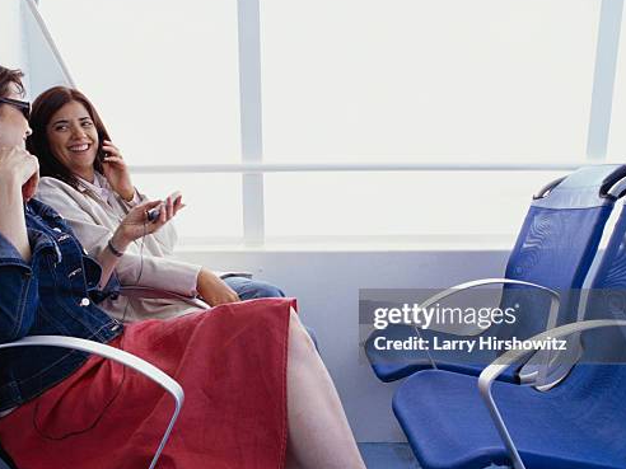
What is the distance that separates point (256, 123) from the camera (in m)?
2.35

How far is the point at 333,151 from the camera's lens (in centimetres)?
251

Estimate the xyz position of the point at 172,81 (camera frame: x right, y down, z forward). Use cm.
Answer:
(-65, -71, 243)

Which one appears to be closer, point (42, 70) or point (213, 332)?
point (213, 332)

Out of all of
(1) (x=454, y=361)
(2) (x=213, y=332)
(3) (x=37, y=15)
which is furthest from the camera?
(3) (x=37, y=15)

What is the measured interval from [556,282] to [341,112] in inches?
49.9

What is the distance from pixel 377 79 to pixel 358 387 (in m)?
1.37

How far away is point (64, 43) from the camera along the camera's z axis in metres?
2.38

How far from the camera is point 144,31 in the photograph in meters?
2.38

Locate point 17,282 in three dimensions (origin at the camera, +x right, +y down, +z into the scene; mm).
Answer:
(-571, 93, 993)

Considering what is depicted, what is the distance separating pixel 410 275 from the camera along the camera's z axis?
7.23ft

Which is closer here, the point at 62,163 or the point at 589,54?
the point at 62,163

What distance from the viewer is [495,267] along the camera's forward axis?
86.7 inches

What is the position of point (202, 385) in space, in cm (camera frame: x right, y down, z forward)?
(-23, 32, 109)

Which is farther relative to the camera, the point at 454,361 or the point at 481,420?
the point at 454,361

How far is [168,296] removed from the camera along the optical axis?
1.73 meters

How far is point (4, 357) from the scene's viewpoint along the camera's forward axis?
109cm

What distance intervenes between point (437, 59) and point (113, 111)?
153 centimetres

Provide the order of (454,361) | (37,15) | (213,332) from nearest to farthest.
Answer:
(213,332), (454,361), (37,15)

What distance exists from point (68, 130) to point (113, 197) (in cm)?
27

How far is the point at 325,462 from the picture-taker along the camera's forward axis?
1.07 m

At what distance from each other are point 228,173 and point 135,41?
76 centimetres

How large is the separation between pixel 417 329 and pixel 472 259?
0.54 m
